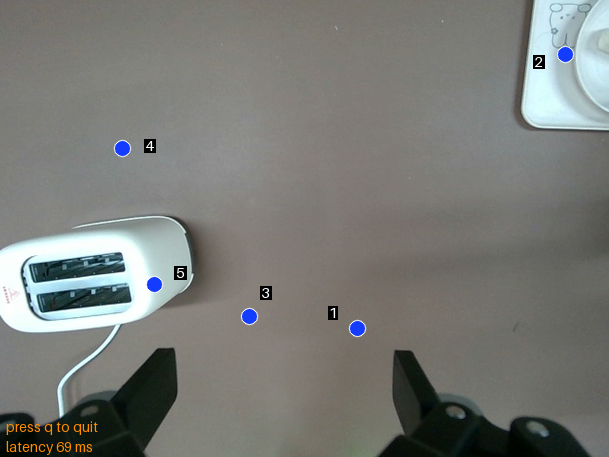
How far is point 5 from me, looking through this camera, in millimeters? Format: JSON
{"estimate_mm": 487}
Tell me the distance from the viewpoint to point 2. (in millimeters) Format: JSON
{"estimate_mm": 561}
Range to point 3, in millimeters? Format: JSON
{"estimate_mm": 639}
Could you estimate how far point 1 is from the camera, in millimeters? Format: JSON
{"estimate_mm": 635}
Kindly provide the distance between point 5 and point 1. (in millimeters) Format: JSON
{"estimate_mm": 338}
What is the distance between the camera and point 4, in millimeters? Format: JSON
{"estimate_mm": 607}
